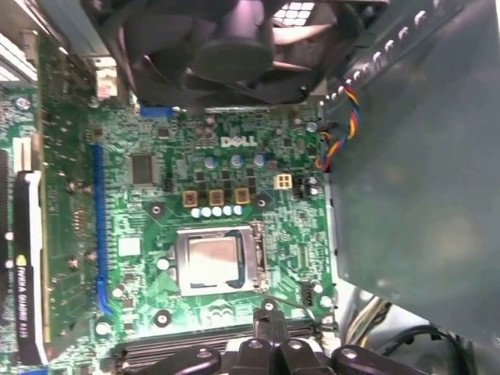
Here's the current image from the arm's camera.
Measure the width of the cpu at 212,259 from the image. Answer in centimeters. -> 5.5 centimeters.
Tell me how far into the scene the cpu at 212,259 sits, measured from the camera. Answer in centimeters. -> 21.4 centimeters.
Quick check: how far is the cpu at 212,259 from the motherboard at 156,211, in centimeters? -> 5.2 centimeters.
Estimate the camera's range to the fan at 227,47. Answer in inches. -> 4.6 inches.
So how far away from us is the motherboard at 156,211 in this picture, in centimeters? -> 21.8 centimeters.
